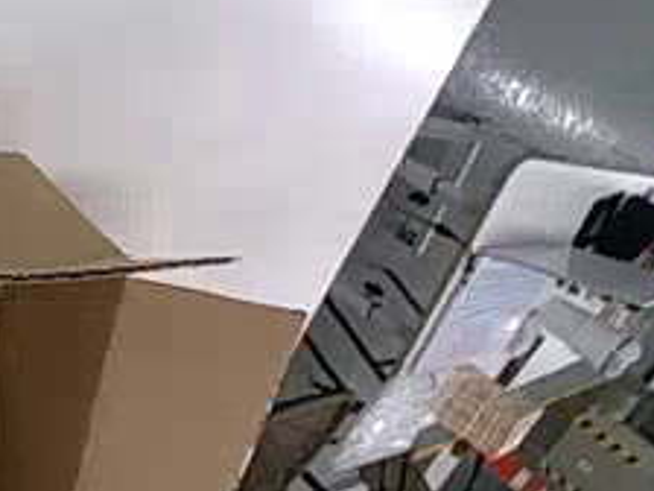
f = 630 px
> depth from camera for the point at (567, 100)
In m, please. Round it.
2.8
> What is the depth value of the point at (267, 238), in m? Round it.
0.5
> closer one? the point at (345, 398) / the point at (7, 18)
point at (7, 18)
